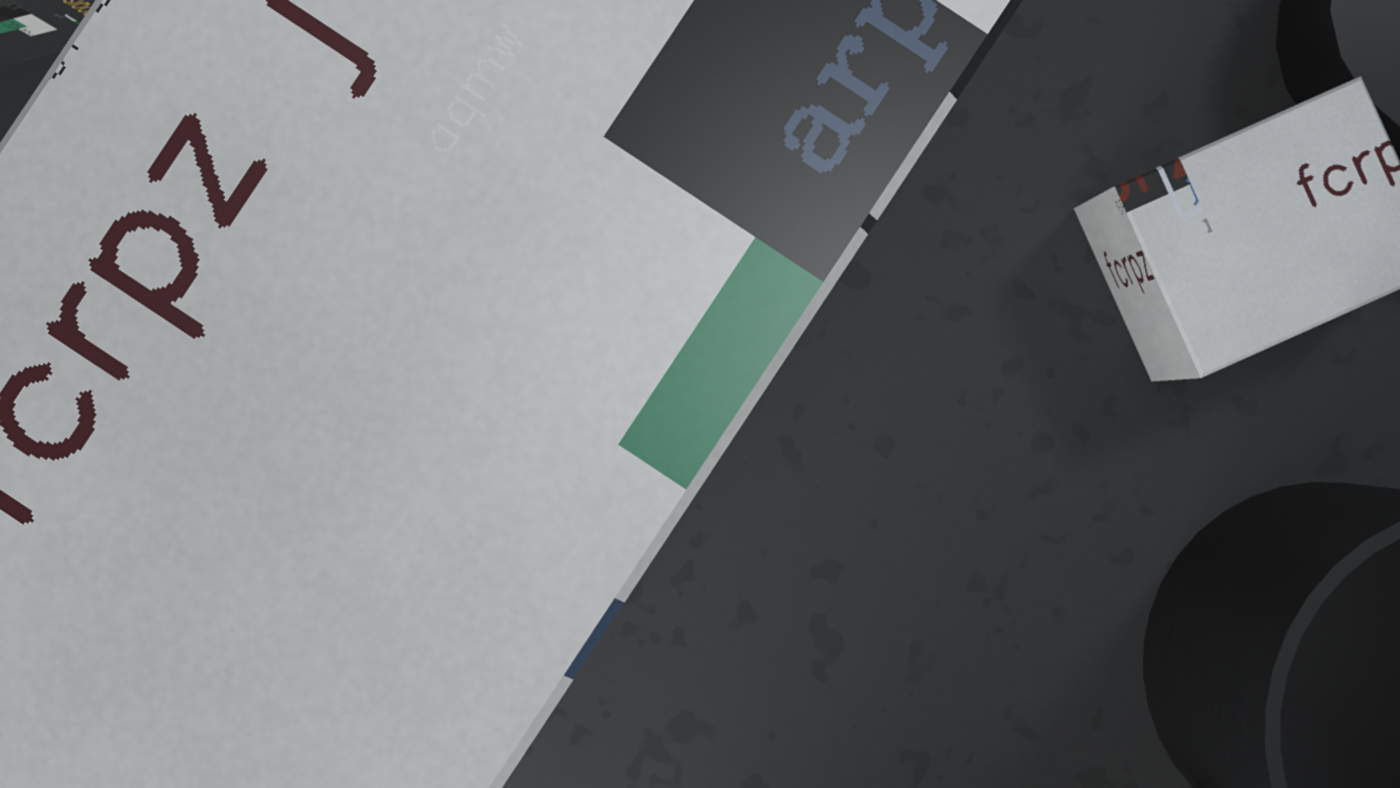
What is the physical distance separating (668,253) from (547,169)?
0.035 ft

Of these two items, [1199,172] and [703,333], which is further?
[1199,172]

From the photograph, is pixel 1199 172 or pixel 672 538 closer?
pixel 1199 172

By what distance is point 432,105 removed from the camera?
0.117 metres

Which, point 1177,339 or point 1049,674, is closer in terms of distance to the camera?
point 1177,339

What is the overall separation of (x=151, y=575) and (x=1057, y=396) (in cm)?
31.7

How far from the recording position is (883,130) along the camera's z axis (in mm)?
117

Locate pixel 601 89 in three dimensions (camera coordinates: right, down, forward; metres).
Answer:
(-0.007, -0.022, 0.117)

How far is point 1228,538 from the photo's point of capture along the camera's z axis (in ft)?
1.254

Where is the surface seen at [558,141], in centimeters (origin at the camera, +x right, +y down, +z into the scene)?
(-1.0, -1.8, 11.7)

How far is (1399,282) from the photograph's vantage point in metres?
0.364

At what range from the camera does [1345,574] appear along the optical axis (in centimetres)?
31.7

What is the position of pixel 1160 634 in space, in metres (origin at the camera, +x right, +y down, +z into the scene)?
(0.112, 0.059, 0.393)

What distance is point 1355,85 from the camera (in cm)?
36.5

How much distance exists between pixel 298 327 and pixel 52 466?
0.067ft

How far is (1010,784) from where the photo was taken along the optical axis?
1.327ft

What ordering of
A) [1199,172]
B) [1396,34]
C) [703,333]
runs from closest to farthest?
[703,333], [1199,172], [1396,34]

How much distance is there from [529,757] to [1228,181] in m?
0.218

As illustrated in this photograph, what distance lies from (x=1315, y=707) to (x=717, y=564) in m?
0.153

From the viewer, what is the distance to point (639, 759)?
0.405 metres

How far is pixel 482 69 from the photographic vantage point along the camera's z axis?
0.117m

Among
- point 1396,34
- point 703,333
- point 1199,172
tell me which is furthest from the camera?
point 1396,34
